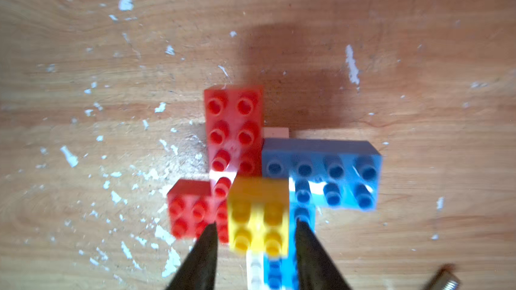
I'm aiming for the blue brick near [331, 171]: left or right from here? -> Right.
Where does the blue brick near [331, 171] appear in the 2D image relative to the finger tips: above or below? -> Above.
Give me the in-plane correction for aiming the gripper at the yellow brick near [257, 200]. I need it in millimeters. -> 1 mm to the left, 13 mm up.
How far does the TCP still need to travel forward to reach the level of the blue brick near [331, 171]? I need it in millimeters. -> 24 mm.
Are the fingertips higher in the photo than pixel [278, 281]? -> Yes.
